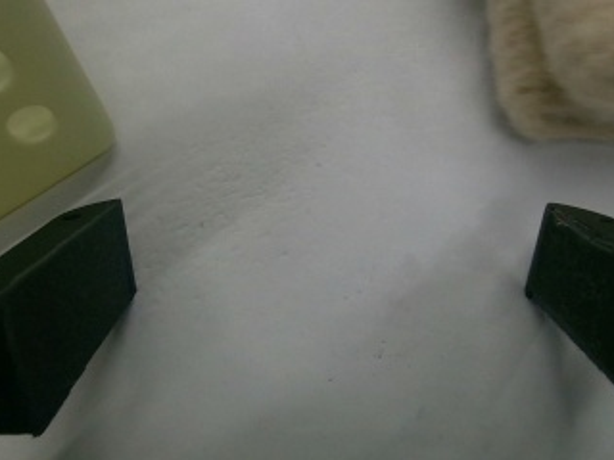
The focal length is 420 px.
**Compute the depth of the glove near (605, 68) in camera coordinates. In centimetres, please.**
Roughly 9.5 centimetres.

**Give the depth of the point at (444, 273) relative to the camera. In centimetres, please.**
The depth is 10.0 centimetres.

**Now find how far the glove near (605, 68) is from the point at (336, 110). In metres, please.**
About 0.064 metres, straight-line.

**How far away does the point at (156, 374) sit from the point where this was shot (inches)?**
The point at (156, 374) sits about 3.5 inches away.

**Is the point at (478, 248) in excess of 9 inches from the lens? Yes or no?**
No

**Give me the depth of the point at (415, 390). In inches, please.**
About 3.5 inches from the camera.

